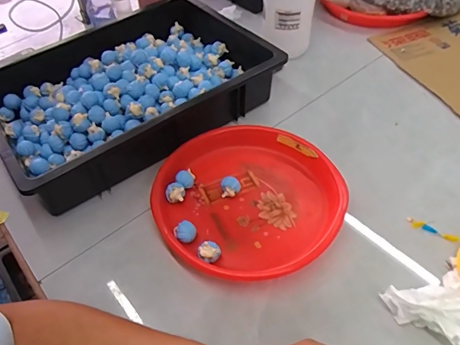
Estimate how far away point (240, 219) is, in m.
0.544
